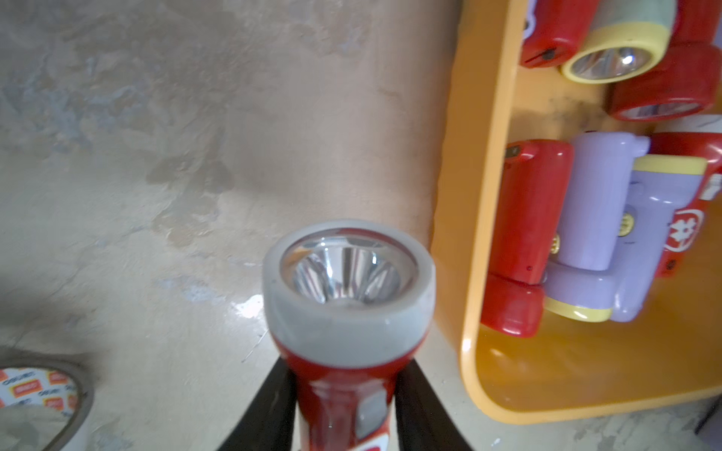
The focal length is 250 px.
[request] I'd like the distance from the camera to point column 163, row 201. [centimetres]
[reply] 15 centimetres.
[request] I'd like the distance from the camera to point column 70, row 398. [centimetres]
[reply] 15 centimetres.
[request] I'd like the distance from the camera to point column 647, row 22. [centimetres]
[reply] 14 centimetres.
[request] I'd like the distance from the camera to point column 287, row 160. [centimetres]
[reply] 16 centimetres.
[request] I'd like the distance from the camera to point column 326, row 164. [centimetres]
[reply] 17 centimetres.
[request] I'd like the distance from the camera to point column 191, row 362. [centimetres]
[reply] 17 centimetres.
